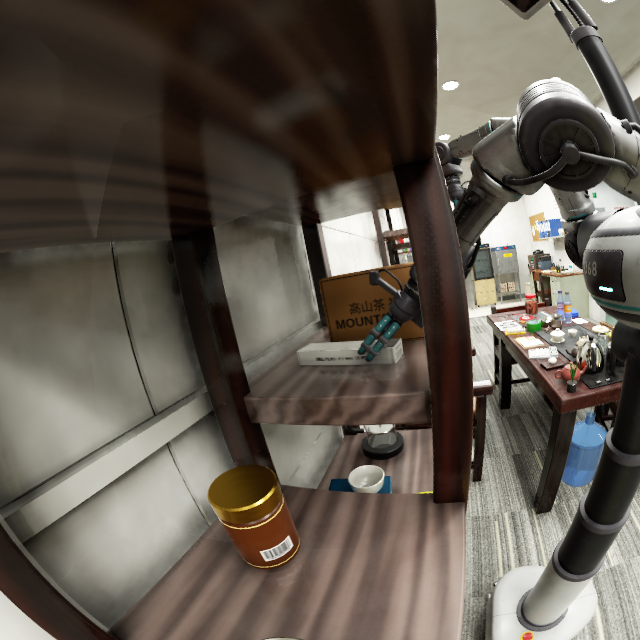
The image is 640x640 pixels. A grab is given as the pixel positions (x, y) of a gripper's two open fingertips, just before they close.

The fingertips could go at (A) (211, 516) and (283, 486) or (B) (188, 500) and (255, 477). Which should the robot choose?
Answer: A

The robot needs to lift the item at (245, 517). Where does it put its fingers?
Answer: [[212, 519], [287, 491]]

